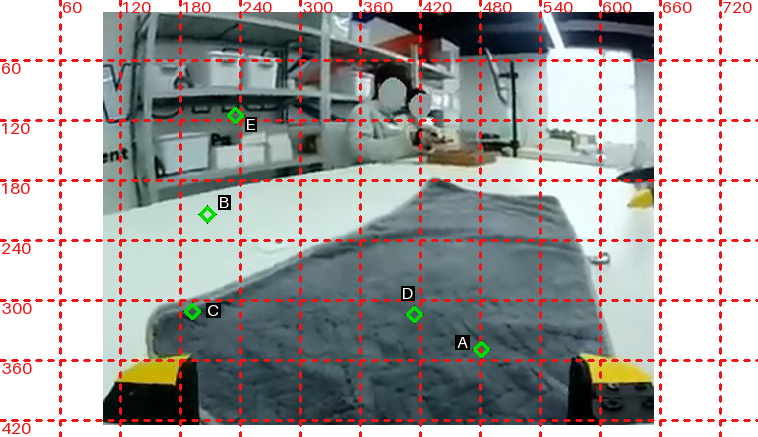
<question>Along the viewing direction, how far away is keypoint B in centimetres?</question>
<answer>64.5 cm</answer>
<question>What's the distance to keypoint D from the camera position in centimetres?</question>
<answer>25.4 cm</answer>
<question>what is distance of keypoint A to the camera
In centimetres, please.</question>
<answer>20.5 cm</answer>
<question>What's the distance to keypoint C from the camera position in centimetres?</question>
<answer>22.0 cm</answer>
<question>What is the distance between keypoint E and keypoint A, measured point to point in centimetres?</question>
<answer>293.5 cm</answer>
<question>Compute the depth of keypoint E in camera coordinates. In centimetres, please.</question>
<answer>260.5 cm</answer>
